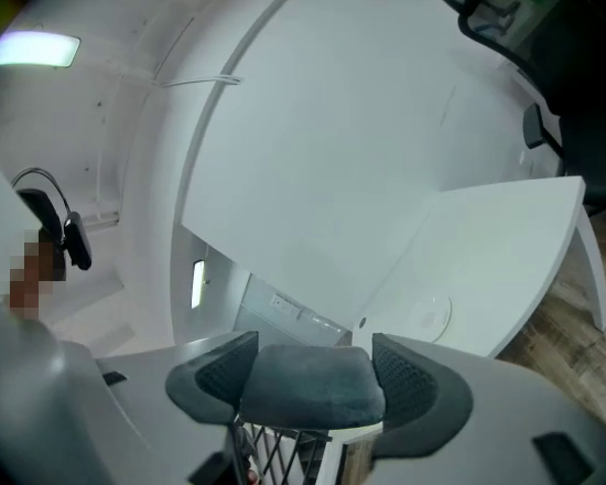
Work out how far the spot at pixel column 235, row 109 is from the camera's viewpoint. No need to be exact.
From the lens, the spot at pixel column 235, row 109 is about 34 inches away.

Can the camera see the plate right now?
Yes

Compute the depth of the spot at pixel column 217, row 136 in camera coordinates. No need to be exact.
The camera's distance to the spot at pixel column 217, row 136 comes out to 36 inches.

